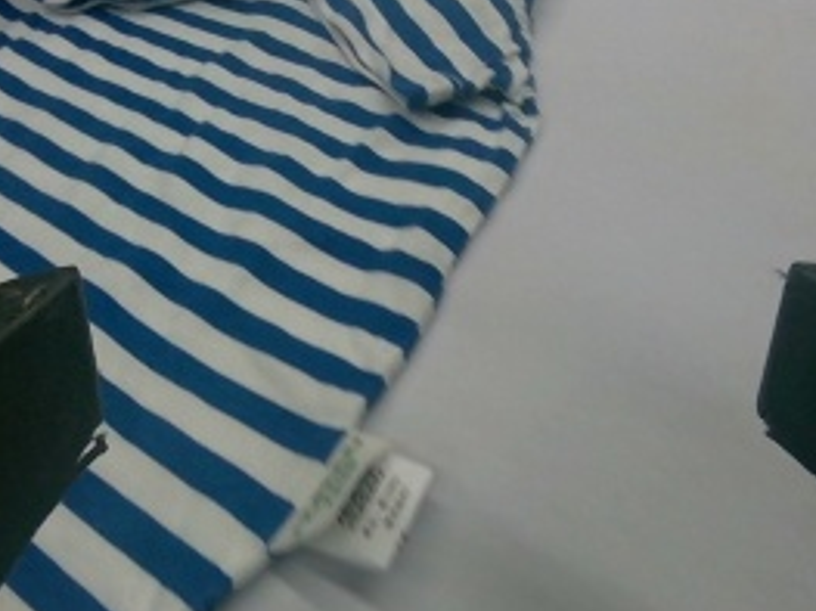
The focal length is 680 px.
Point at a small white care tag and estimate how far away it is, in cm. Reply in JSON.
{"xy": [364, 535], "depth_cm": 13.6}
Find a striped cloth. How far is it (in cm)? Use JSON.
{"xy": [215, 116], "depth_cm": 24.6}
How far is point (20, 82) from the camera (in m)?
0.27
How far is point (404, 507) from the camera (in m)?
0.14
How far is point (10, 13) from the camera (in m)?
0.31
